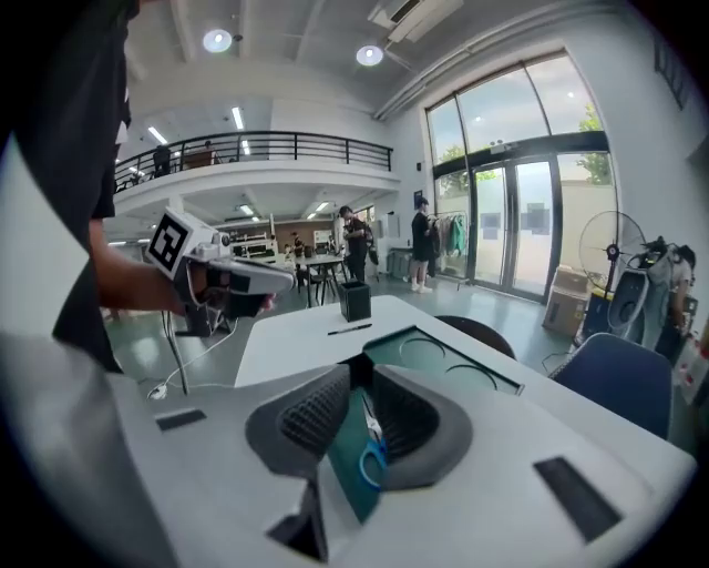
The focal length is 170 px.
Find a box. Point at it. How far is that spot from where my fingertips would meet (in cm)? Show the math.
Where the fingertips would meet: pixel (349, 360), depth ≈ 10.7 cm
Box: pixel (356, 296), depth ≈ 53.7 cm
Ahead = object depth − fingertip depth = 53.7 − 10.7 = 43.0 cm
Right of the fingertips ≈ -0.6 cm
Down from the fingertips ≈ -0.3 cm
Straight-line distance = √(ahead² + right² + down²) = √(43.0² + (-0.6)² + (-0.3)²) = 43.0 cm
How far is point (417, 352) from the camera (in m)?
0.296
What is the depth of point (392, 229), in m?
4.500
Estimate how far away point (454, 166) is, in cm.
294.7
